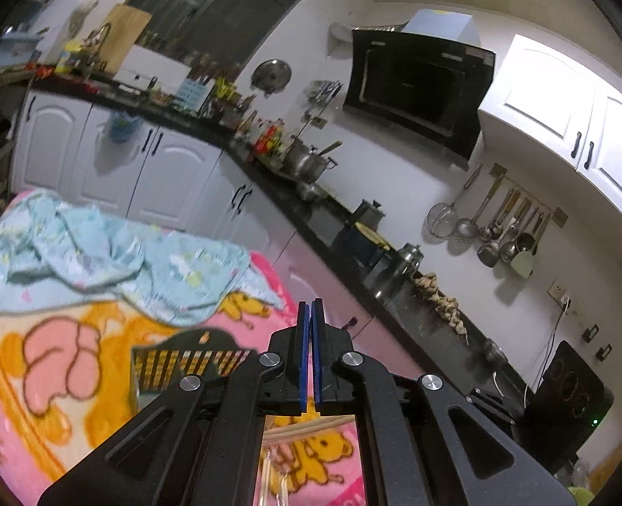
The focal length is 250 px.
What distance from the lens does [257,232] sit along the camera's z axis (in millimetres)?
976

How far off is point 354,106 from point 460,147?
2.370ft

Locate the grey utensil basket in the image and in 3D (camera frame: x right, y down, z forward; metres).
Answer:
(175, 358), at (-0.158, 0.125, 0.247)

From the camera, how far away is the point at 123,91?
942 millimetres

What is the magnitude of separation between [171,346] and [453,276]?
1.077m

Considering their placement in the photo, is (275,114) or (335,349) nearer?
(335,349)

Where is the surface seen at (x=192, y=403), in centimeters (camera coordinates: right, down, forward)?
(-3.3, 4.2, 5.6)

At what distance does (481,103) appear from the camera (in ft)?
2.168

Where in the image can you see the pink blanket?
(40, 358)

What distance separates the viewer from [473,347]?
0.764 meters

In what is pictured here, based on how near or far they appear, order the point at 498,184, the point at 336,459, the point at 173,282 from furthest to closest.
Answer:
the point at 498,184
the point at 173,282
the point at 336,459

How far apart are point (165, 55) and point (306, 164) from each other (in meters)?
1.300

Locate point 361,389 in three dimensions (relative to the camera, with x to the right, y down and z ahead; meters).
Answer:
(0.015, 0.040, 0.066)

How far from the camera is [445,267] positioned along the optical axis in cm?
100.9

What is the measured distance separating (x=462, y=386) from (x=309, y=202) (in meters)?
0.862

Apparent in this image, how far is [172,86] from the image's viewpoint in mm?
1227

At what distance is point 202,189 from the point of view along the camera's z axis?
1365 mm

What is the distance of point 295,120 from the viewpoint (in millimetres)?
1768

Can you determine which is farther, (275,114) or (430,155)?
(275,114)
